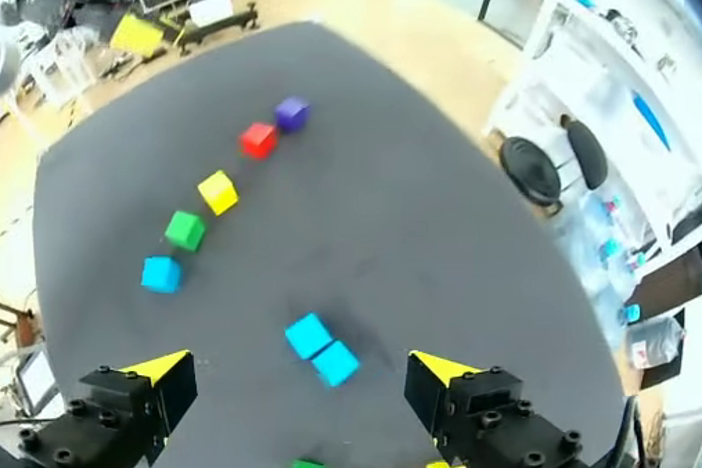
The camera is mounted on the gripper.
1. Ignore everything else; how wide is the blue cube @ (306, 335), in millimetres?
A gripper closing on the blue cube @ (306, 335) needs an opening of about 33 millimetres.
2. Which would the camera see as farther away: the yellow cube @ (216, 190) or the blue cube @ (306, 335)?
For the yellow cube @ (216, 190) versus the blue cube @ (306, 335), the deeper object is the yellow cube.
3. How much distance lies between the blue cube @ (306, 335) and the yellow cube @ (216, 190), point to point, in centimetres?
The yellow cube @ (216, 190) lies at a distance from the blue cube @ (306, 335) of about 18.1 centimetres.
